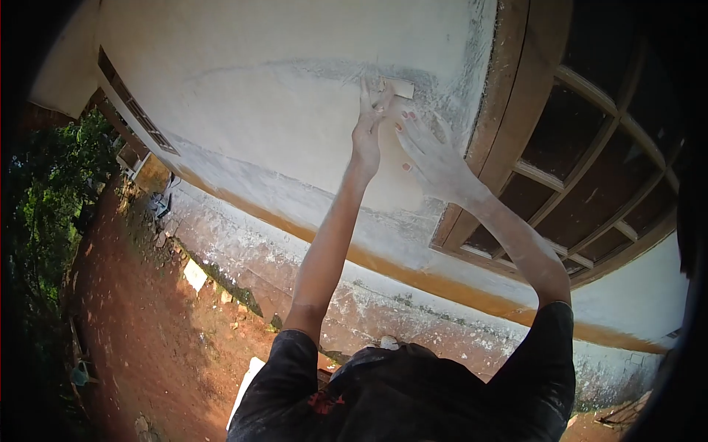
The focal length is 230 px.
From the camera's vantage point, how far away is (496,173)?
402mm

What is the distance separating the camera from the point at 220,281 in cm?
187.4

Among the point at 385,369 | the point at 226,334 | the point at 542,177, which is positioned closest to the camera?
the point at 542,177

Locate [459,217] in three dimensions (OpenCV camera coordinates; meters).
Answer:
(0.314, -0.011, 0.609)

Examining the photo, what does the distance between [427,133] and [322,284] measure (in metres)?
0.31

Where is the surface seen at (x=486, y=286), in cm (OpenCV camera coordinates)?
(65.7, 31.9, 93.1)

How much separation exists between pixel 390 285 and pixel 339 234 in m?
1.35

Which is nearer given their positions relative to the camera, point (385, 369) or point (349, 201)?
point (349, 201)

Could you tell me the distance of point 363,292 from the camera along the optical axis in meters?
1.60

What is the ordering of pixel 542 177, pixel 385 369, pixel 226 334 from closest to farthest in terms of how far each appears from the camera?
pixel 542 177 → pixel 385 369 → pixel 226 334

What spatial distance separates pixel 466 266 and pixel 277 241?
5.038 feet

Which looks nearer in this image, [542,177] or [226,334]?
[542,177]

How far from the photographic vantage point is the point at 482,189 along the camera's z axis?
0.33 m

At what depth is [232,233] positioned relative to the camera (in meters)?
2.06

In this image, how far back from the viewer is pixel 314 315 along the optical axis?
351mm

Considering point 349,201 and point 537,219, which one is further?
point 537,219

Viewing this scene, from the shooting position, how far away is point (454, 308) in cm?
144.4

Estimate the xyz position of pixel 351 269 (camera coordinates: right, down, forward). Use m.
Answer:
(0.000, 0.373, 1.749)

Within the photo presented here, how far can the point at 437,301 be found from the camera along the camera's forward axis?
4.912ft

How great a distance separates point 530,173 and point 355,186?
1.184 ft

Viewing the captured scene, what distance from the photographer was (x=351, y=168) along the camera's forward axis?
0.33 meters

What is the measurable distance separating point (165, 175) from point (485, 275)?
14.150ft

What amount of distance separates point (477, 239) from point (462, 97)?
0.53 meters
